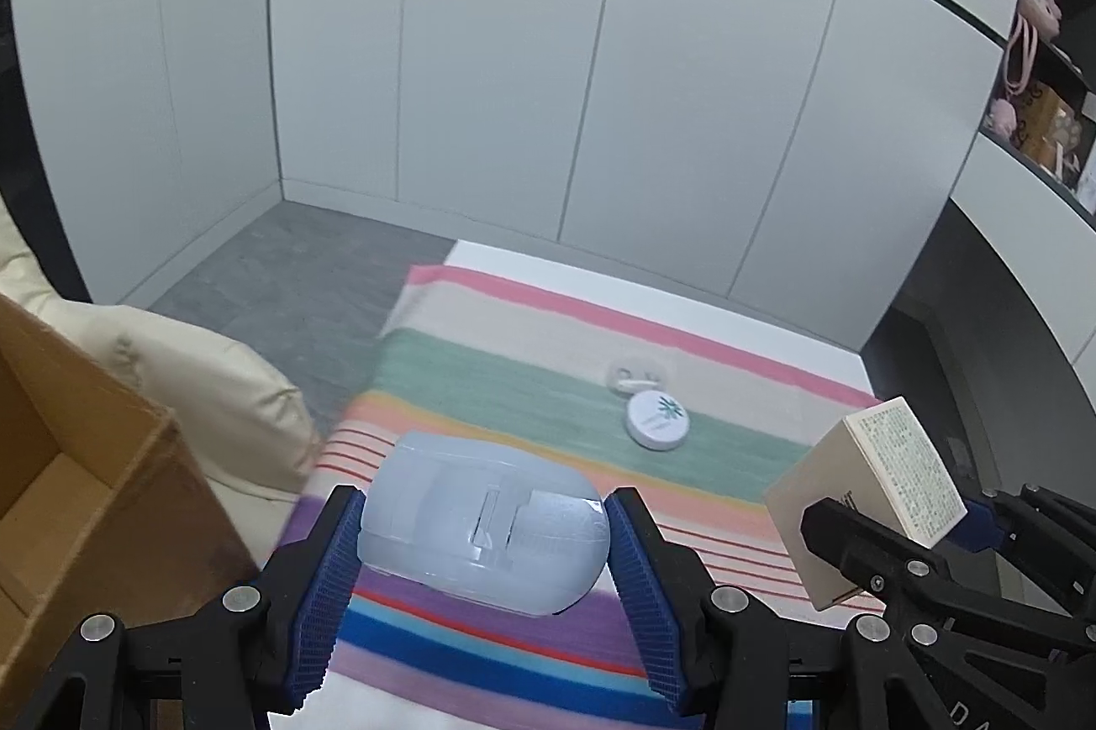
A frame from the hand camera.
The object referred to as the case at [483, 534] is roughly six centimetres long.
